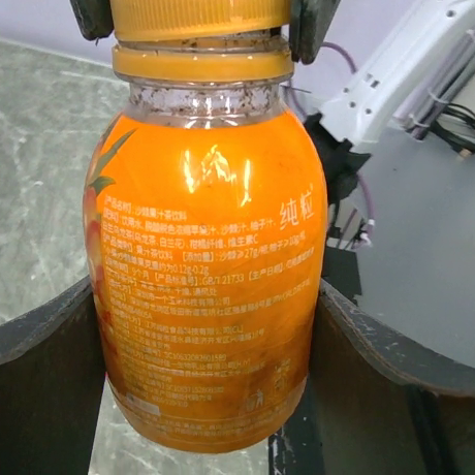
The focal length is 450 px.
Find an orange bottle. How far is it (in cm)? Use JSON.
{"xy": [206, 193], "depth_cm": 8.9}
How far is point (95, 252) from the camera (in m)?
0.103
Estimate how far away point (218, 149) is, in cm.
9.0
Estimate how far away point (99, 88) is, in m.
0.662
